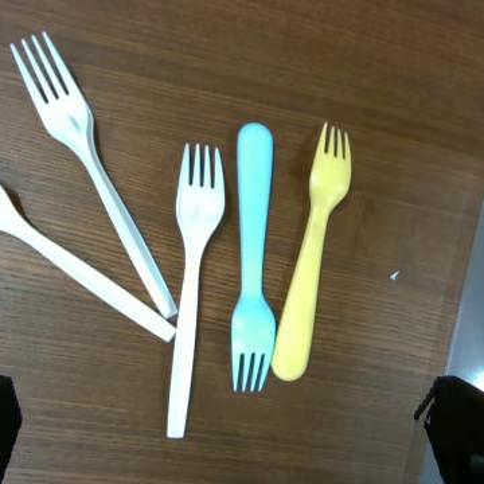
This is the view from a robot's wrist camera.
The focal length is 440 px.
The yellow plastic fork @ x=331, y=163 stays put; if you carried the blue fork @ x=254, y=324 there, would you move it right or left across the image?
Answer:
Right.
For reaching the yellow plastic fork @ x=331, y=163, does the blue fork @ x=254, y=324 go up or down in the picture?
Answer:
Up.
Moving the gripper 42 cm ahead, are its fingertips left short of the yellow plastic fork @ x=331, y=163?
Answer:
No.
